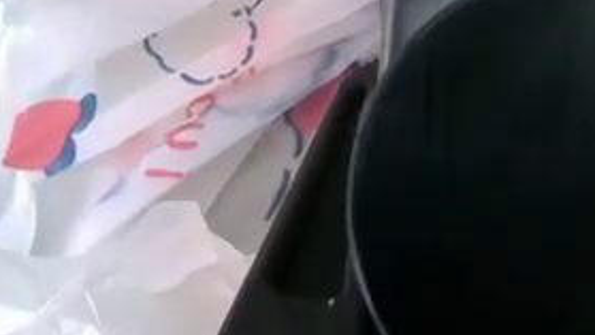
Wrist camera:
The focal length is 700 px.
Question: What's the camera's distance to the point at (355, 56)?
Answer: The depth of the point at (355, 56) is 9.0in.

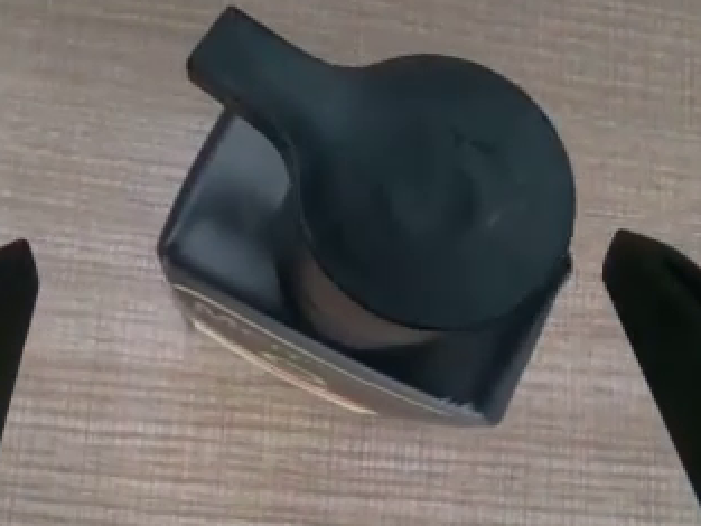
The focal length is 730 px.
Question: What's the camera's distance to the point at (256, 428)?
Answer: The depth of the point at (256, 428) is 8.1in.

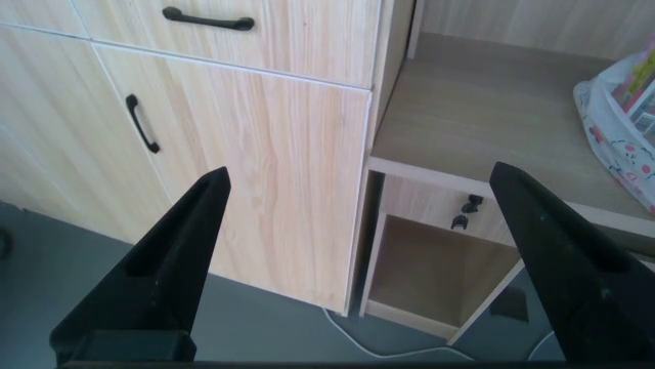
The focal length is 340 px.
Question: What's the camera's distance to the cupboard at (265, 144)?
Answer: The depth of the cupboard at (265, 144) is 21.3in.

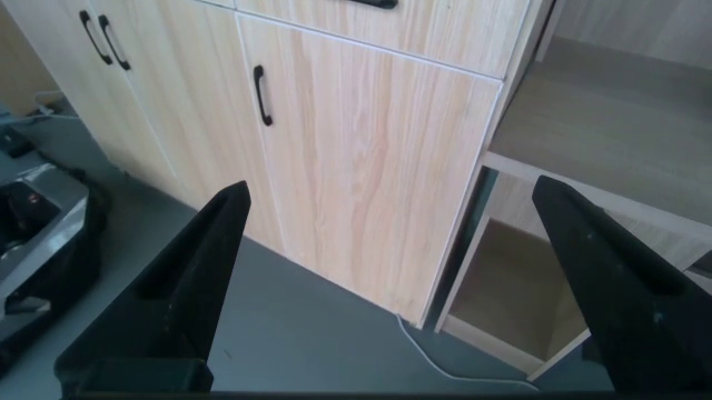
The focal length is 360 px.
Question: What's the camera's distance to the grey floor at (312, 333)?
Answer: The depth of the grey floor at (312, 333) is 40.1in.

